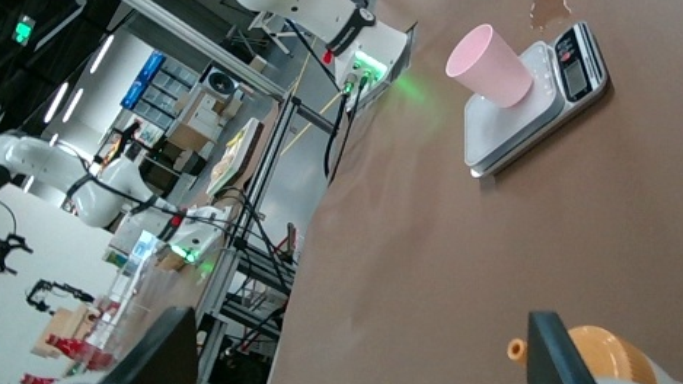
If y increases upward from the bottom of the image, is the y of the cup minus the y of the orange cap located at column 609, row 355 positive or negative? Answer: positive
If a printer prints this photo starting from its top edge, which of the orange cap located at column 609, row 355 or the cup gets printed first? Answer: the cup
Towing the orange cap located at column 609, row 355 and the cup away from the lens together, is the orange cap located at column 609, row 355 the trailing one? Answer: yes
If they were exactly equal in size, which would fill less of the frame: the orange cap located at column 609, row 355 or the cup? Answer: the cup
